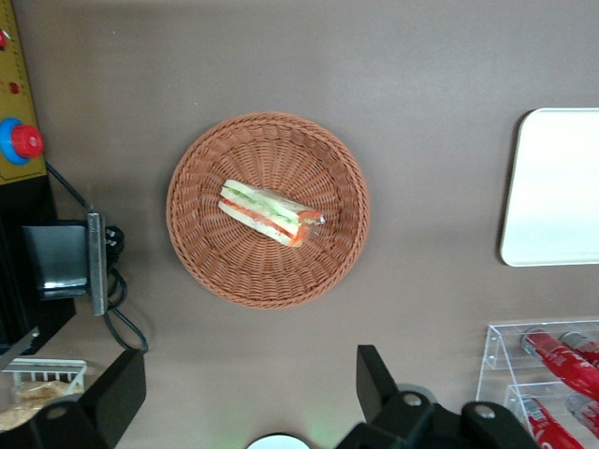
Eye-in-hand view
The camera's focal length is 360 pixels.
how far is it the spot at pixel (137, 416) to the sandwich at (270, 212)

~48.9 centimeters

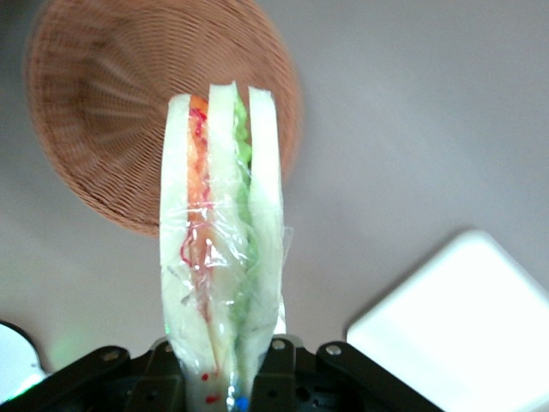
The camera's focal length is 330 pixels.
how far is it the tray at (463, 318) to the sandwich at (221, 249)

~52.8 centimeters

